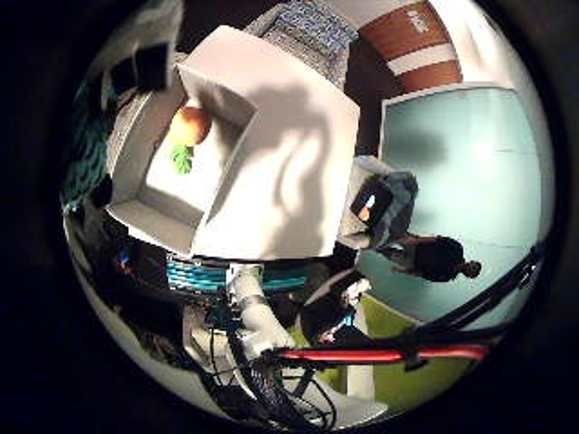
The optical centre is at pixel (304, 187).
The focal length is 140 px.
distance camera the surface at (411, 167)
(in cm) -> 179.6
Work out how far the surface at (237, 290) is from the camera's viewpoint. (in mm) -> 349
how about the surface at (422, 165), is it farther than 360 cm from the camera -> no
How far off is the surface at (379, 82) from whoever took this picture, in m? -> 2.470
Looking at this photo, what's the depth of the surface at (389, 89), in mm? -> 2805
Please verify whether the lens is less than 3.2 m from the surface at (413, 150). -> yes
